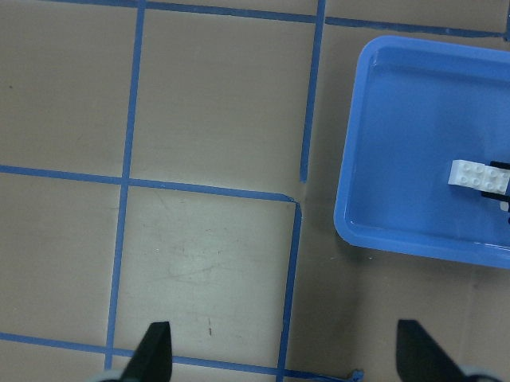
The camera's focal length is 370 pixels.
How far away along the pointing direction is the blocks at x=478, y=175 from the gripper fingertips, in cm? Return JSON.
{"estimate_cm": 31.2}

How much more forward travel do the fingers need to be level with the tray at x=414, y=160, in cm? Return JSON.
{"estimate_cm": 33.7}

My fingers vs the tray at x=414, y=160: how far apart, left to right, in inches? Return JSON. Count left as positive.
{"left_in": -7.7}

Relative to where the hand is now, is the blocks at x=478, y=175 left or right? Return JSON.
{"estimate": "right"}

